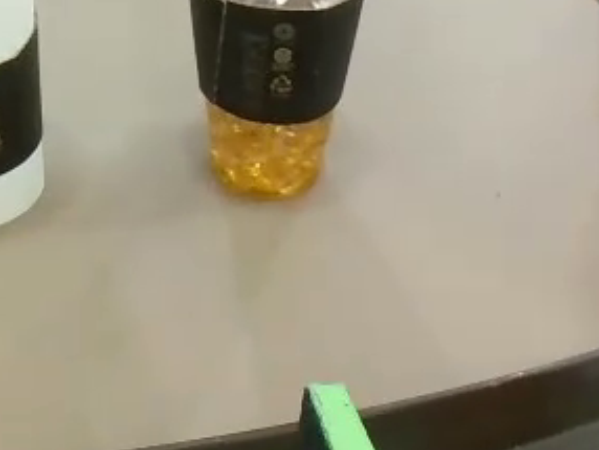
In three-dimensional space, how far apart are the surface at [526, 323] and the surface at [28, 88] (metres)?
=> 0.240 m
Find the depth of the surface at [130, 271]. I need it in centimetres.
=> 32.5 cm
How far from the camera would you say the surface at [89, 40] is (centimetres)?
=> 44.6 cm
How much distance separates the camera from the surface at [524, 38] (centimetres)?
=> 50.1 cm
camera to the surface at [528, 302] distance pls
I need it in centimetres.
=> 33.9 cm
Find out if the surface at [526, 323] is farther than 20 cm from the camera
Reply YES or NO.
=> YES
